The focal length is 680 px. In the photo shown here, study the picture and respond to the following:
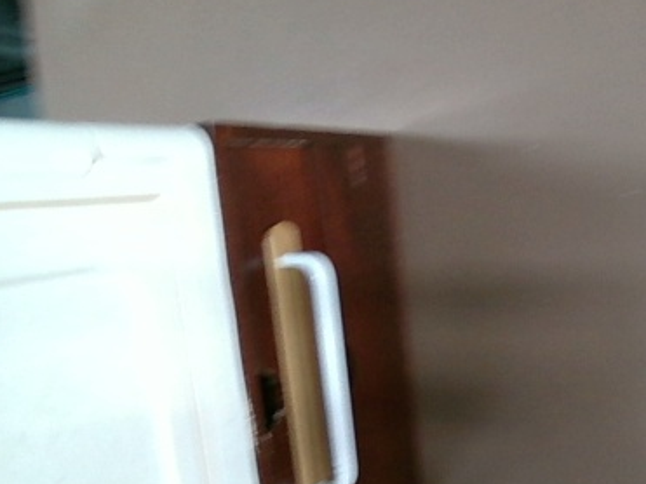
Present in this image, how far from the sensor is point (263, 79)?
626 millimetres

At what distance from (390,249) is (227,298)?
7.76 inches

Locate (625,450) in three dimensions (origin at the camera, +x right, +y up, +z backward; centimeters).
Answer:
(23.1, -15.8, -47.9)

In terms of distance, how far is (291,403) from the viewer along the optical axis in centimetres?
45.2

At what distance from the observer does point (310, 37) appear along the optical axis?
23.35 inches

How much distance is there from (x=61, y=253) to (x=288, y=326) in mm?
165

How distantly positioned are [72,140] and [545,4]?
0.33 metres

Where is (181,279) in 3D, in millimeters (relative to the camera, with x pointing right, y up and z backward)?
(-77, -22, -385)

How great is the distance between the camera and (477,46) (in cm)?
51.1

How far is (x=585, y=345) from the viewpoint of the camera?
48.9cm

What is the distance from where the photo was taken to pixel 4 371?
301mm

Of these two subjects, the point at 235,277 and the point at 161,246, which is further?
the point at 235,277

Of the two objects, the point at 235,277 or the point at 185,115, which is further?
the point at 185,115

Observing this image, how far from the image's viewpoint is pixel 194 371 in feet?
1.27

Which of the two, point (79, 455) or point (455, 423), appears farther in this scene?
point (455, 423)

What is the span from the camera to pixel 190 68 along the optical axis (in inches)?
26.51

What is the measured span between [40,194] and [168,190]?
74 millimetres

